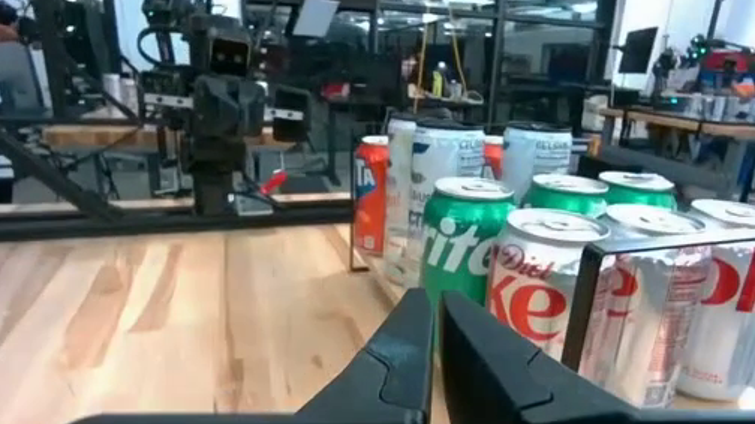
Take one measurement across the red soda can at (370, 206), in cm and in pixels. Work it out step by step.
Actual size: about 12.1 cm
Edges: (370, 252), (372, 137)
Apparent size = sqrt((372 - 370)^2 + (252 - 137)^2) = 115 px
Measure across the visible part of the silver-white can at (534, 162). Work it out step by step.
Actual size: about 5.2 cm
Edges: (502, 162), (568, 162)
Apparent size = 568 - 502 = 66 px
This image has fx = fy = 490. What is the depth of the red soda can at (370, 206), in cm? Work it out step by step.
Depth = focal length * actual size / apparent size = 490 * 12.1 / 115 = 51.6 cm
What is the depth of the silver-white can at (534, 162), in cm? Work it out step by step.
Depth = focal length * actual size / apparent size = 490 * 5.2 / 66 = 38.6 cm
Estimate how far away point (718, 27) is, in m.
3.473
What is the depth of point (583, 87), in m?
4.629
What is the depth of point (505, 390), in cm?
6.3
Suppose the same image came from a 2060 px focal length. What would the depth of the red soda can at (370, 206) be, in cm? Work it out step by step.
Depth = focal length * actual size / apparent size = 2060 * 12.1 / 115 = 216.7 cm
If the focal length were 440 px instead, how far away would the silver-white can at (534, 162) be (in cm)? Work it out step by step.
Depth = focal length * actual size / apparent size = 440 * 5.2 / 66 = 34.7 cm
